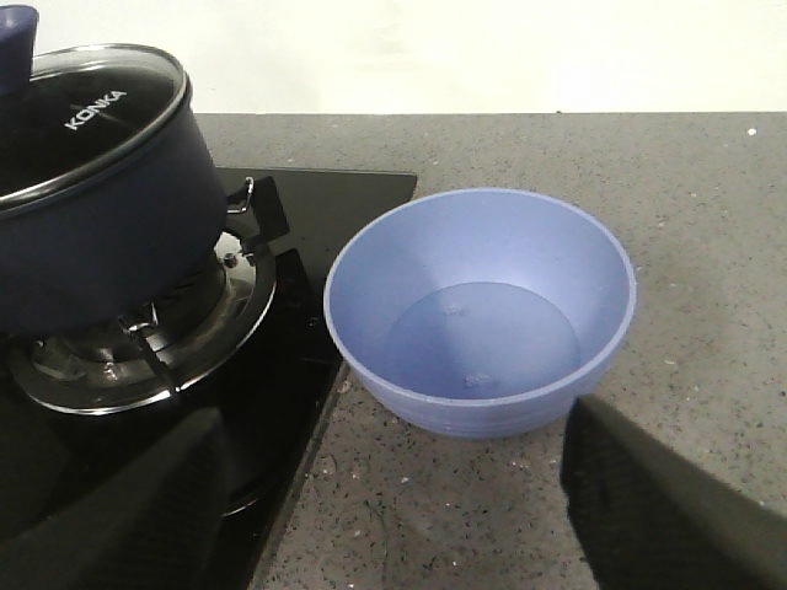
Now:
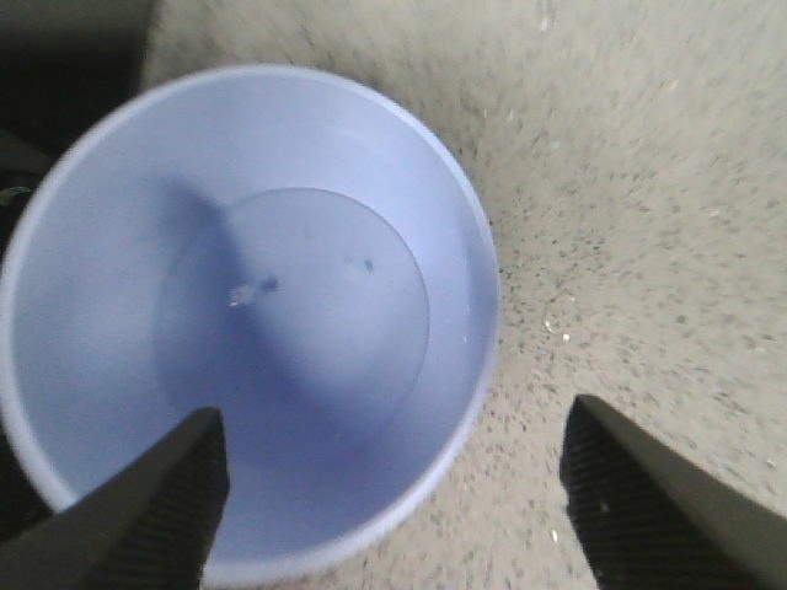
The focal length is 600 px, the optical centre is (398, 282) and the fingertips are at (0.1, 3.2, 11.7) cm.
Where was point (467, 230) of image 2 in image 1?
[616, 282]
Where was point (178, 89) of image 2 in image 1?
[432, 197]
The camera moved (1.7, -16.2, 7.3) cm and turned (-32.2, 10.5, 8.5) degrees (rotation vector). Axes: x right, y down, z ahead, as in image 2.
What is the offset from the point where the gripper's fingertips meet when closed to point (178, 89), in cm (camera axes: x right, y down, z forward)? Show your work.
In image 1: (432, 197)
Lens distortion: small
Without the rotation = (432, 197) rotated by (32.2, -10.5, -8.5) degrees = (264, -225)
Shift in y = -225 - 89 = -314 px
Pixels from centre = -225 - 282 = -507 px
Depth = (focal length * move down - pixels from centre * move ahead) / shift = (600 * (-16.2) - (-507) * 7.3) / (-314) = (-9720 - (-3701.1)) / (-314) = -6018.9 / (-314) = 19.2 cm
Right of the camera ≈ -6.9 cm
Down from the camera ≈ -6.1 cm
Offset = (right, down, depth) - fingertips = (-6.9, -6.1, 19.2) - (0.1, 3.2, 11.7) = (-7.0, -9.3, 7.5) cm
Between the fingers? no
